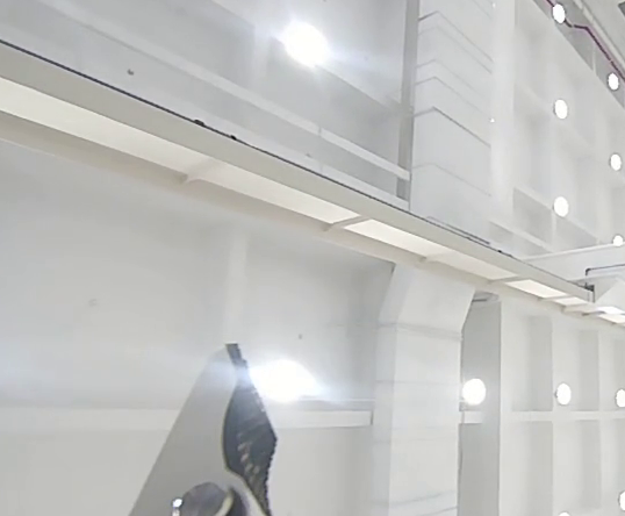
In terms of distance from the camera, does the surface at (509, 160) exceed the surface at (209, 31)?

Yes.

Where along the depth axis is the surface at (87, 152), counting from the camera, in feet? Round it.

11 feet.

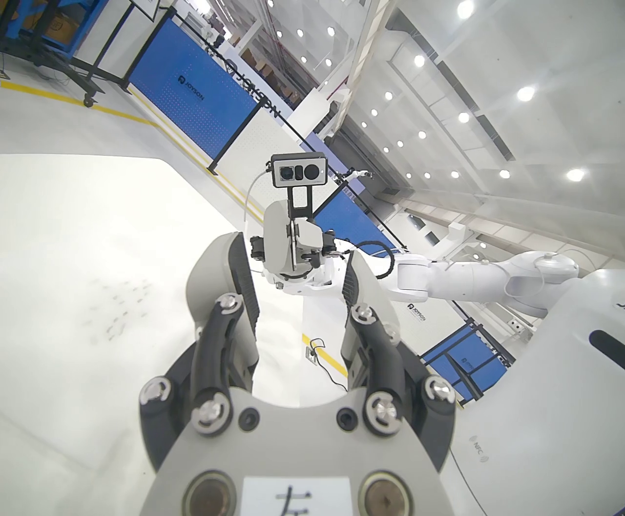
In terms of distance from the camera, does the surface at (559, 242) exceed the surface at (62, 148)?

Yes.

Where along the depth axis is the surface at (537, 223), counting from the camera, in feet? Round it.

14 feet.

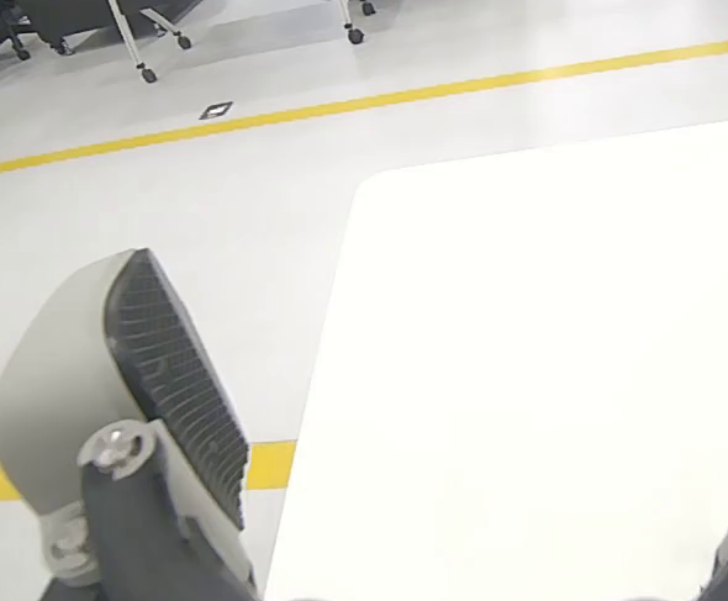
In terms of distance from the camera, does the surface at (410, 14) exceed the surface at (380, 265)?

Yes.

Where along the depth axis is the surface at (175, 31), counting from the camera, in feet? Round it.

10 feet.

